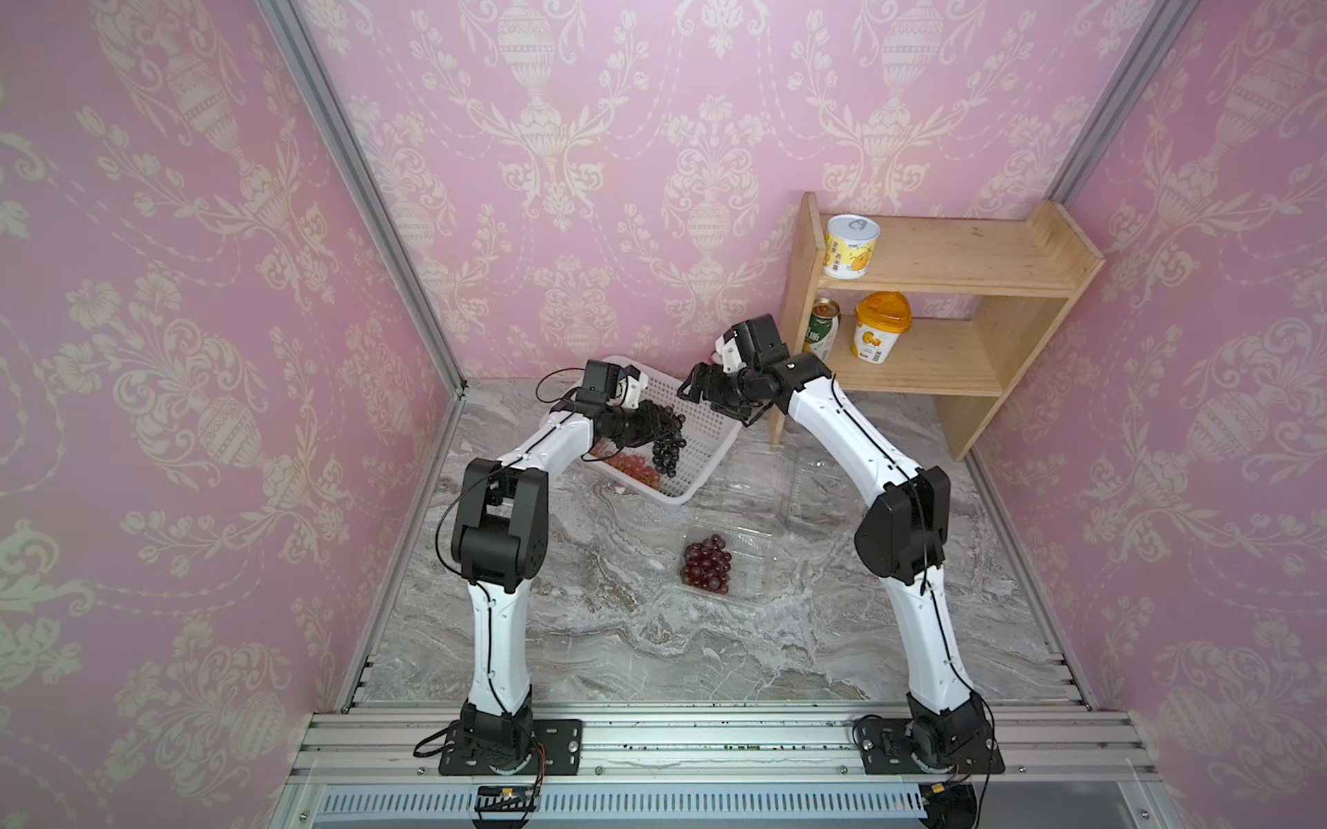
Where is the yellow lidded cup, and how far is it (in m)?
(881, 317), 0.896 m
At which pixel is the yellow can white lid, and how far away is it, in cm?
(850, 244), 73.2 cm
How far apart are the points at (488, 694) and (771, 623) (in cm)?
46.0
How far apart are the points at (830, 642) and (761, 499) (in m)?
0.289
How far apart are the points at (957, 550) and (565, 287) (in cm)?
92.3
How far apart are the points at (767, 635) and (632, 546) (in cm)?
28.6
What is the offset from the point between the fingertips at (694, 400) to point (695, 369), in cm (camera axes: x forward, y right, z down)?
-8.5, -0.2, -4.6
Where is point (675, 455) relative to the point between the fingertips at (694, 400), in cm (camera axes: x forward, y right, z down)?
4.8, -3.5, 10.3
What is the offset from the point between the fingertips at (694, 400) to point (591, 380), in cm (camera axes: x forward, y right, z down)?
-10.7, -17.0, -2.6
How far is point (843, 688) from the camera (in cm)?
81.0
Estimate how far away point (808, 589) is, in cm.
91.0
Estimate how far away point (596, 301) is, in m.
1.090
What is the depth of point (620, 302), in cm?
108.9
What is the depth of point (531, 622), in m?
0.874
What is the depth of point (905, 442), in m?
1.122
